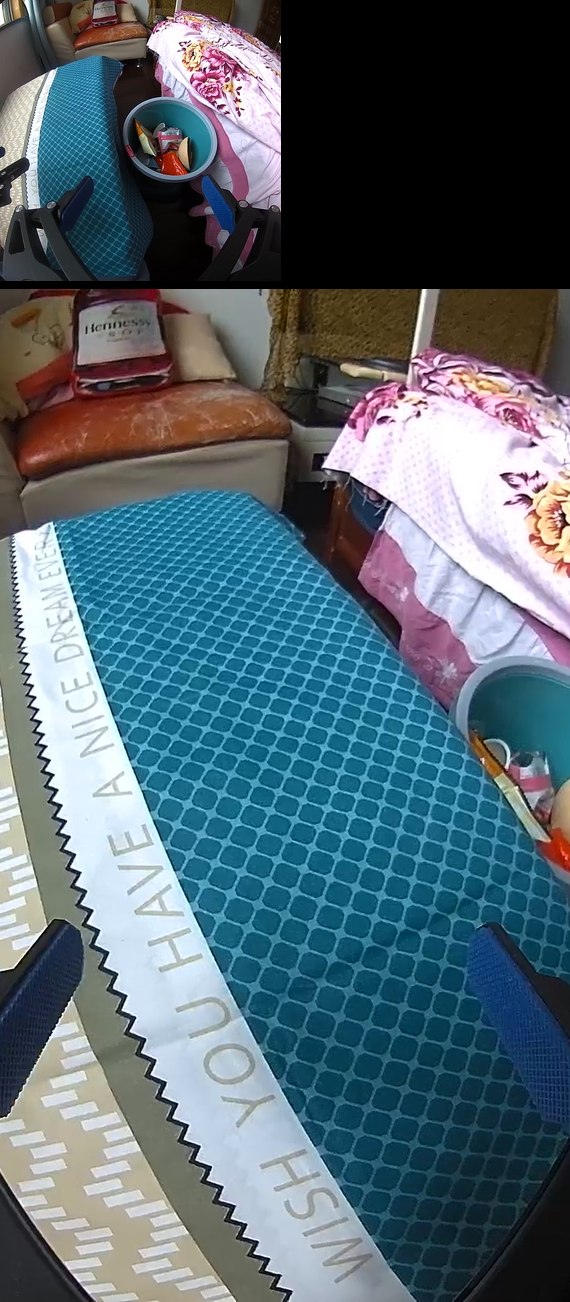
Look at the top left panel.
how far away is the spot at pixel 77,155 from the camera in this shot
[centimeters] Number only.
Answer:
22.9
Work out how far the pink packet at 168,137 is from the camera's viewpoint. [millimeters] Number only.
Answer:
382
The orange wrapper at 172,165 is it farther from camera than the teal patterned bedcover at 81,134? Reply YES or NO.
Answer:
YES
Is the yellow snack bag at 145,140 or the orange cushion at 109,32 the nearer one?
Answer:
yellow snack bag
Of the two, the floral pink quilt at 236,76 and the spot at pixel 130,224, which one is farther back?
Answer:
floral pink quilt at 236,76
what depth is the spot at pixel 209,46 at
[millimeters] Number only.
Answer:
326
